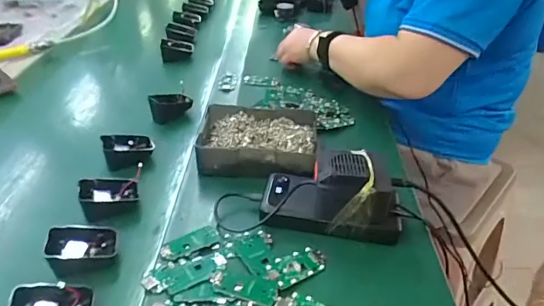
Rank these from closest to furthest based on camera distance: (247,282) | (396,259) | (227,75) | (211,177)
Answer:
(247,282)
(396,259)
(211,177)
(227,75)

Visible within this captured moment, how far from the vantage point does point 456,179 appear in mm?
767

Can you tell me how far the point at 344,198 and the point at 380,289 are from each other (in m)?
0.095

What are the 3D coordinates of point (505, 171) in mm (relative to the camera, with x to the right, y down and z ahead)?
(523, 42, 980)

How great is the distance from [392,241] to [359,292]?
7.7 cm

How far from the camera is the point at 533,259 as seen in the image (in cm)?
135.8

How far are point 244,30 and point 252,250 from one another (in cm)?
75.1

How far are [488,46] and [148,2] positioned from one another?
1358 millimetres

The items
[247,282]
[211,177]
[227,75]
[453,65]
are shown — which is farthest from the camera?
[227,75]

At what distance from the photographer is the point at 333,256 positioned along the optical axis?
0.458 metres

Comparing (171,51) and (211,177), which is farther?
(171,51)

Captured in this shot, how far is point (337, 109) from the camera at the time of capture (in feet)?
2.314

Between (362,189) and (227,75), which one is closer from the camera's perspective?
(362,189)

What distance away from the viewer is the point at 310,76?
2.685 ft

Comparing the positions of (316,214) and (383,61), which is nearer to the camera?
(316,214)

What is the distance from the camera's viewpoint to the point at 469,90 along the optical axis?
2.294 ft

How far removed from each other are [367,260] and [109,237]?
0.910 feet

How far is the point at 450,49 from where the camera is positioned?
2.040ft

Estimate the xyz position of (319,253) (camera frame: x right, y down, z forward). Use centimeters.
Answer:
(4.9, 10.4, 45.2)

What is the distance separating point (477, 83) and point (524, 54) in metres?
0.086

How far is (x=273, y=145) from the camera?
1.928 feet

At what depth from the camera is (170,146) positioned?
657 millimetres

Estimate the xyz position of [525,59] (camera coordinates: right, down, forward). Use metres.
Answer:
(0.408, -0.151, 0.700)
